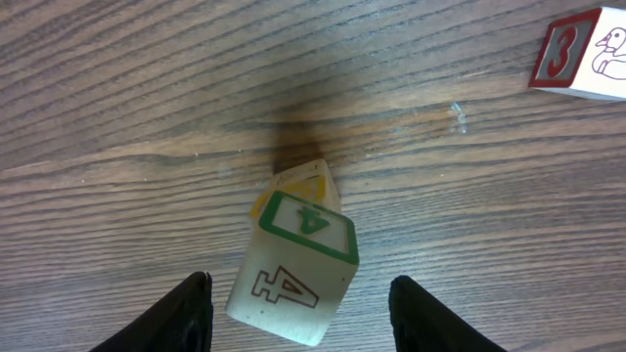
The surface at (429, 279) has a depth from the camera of 18.3 centimetres.
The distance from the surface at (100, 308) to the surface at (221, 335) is 8.1 centimetres.
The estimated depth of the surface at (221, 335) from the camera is 20.4 centimetres.
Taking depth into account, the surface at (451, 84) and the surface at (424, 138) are 2.8 centimetres apart.
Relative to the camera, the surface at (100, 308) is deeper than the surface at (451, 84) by 5.2 centimetres.
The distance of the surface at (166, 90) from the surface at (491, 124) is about 16.6 centimetres.
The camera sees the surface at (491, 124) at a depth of 15.7 centimetres.
